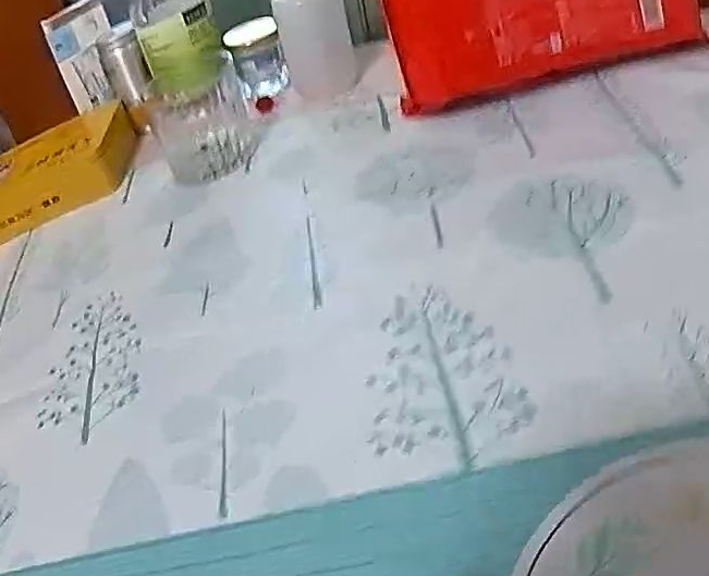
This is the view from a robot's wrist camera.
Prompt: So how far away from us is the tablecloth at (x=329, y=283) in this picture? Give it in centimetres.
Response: 41.9 centimetres or so.

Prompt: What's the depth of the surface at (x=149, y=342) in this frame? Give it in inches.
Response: Looks like 16.8 inches.

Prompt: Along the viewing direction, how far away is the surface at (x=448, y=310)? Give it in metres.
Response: I'd say 0.378 metres.

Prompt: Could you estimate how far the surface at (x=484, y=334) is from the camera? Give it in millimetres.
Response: Roughly 360 millimetres.

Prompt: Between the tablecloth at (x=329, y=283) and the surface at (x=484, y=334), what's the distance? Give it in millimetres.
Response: Estimated: 108 millimetres.

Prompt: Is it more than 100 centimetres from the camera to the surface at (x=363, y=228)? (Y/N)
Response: N

